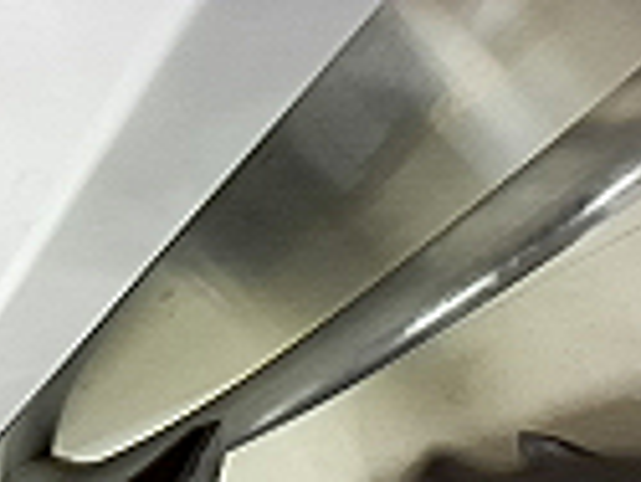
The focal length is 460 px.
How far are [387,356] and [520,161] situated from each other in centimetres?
6.9

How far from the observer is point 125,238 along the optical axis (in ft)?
0.348

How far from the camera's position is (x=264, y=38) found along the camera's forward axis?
3.09 inches

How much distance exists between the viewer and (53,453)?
0.208 meters

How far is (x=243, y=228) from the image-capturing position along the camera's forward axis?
126 mm

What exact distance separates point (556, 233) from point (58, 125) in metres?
0.113

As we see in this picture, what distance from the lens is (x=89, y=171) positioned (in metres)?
0.089

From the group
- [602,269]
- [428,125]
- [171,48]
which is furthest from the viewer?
[602,269]

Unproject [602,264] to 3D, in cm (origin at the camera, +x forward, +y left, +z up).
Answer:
(77.5, -46.7, -3.9)

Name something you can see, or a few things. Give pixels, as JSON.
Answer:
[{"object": "dishwasher", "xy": [305, 258]}]

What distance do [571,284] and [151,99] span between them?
0.861 metres

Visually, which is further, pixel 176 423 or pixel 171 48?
pixel 176 423

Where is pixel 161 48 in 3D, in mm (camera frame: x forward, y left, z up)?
(76, 26, 32)

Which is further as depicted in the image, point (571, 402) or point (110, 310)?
point (571, 402)

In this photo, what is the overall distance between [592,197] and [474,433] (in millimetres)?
910

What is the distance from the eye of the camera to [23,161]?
88mm

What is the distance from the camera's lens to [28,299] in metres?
0.112

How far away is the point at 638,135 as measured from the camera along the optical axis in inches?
4.06
